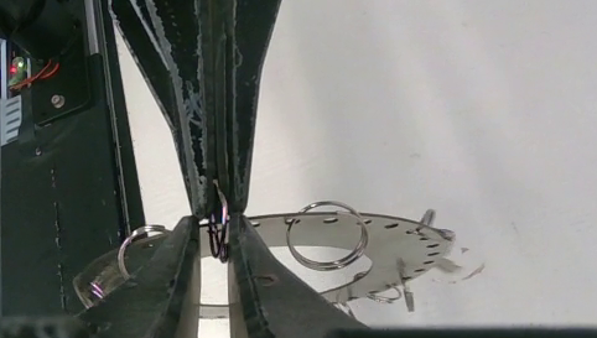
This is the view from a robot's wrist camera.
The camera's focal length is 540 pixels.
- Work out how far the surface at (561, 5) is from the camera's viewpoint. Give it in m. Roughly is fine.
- 0.44 m from the camera.
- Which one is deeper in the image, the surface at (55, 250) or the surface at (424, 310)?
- I think the surface at (55, 250).
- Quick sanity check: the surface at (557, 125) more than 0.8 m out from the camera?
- nope
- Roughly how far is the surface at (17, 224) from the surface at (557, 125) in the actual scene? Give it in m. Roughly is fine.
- Best guess: 0.47 m.
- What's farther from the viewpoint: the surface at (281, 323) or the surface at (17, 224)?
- The surface at (17, 224), by depth.
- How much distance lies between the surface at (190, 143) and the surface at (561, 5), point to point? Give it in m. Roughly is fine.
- Roughly 0.40 m.
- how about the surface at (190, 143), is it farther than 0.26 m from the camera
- nope
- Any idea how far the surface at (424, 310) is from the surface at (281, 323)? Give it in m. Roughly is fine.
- It's about 0.33 m.
